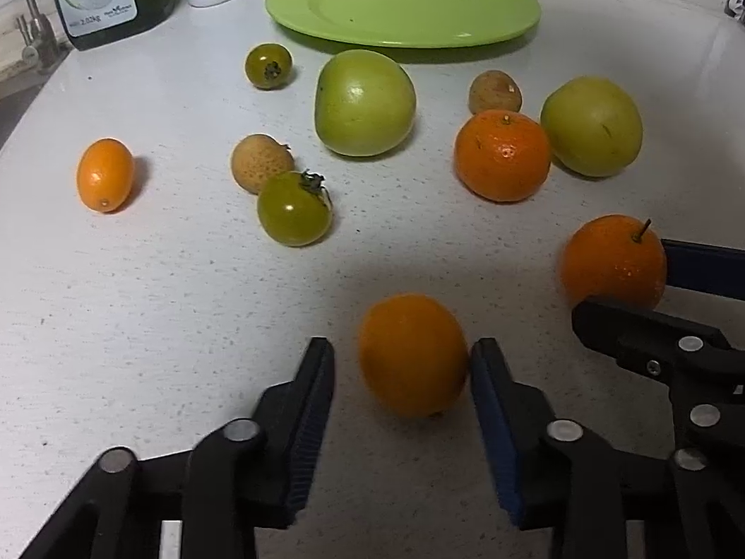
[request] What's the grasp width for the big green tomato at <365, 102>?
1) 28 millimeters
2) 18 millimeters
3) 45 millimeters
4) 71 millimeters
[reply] 3
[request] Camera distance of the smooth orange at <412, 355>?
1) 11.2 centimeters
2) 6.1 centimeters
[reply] 1
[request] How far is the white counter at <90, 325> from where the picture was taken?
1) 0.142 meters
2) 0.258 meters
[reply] 1
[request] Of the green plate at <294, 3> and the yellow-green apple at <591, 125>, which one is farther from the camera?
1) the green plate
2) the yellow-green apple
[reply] 1
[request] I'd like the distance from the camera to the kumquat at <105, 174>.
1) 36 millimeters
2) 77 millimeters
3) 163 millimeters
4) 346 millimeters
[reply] 3
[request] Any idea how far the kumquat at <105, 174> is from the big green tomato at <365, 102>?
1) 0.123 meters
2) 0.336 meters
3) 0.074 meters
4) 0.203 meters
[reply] 1
